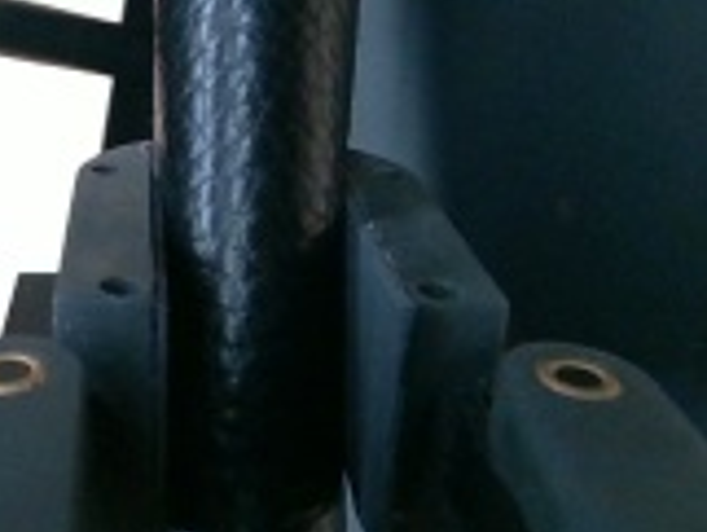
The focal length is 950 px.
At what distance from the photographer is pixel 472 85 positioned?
0.665 feet

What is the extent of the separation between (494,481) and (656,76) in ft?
0.41

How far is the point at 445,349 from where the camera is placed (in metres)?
0.08

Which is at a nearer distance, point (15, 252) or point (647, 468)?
point (647, 468)

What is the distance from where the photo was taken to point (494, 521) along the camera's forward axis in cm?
7.8

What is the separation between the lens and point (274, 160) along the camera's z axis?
89mm

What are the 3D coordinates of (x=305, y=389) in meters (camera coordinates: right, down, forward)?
(-0.005, 0.011, 0.092)

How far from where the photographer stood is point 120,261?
83 millimetres

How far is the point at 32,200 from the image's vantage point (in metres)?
0.27

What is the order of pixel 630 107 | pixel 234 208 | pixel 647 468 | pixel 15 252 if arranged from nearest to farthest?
pixel 647 468
pixel 234 208
pixel 630 107
pixel 15 252

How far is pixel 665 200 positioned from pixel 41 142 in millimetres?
172

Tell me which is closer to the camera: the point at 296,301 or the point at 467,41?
the point at 296,301

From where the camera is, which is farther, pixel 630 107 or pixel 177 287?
pixel 630 107

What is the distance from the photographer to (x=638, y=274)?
18.6 cm

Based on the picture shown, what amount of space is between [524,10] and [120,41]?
0.267 feet

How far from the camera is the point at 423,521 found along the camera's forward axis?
0.09 m

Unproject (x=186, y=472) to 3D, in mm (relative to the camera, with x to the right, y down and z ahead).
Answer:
(-16, 19, 91)

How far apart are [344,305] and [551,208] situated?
0.11m

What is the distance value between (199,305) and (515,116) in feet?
0.40

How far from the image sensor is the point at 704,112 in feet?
0.59

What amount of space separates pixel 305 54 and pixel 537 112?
114mm

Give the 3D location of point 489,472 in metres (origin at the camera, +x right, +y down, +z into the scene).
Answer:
(0.010, 0.015, 0.078)

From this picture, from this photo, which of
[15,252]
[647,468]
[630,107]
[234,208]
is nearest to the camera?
[647,468]
